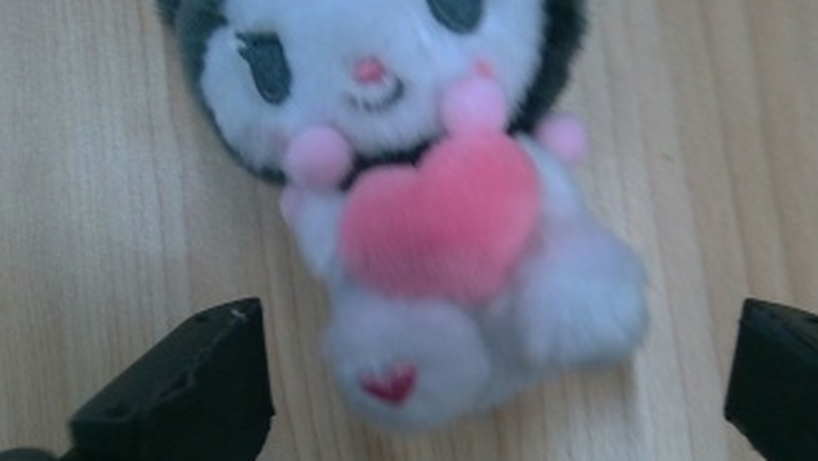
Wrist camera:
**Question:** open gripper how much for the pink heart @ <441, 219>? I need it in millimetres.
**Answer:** ~29 mm.

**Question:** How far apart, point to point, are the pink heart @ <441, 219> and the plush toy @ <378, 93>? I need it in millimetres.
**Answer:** ~23 mm.

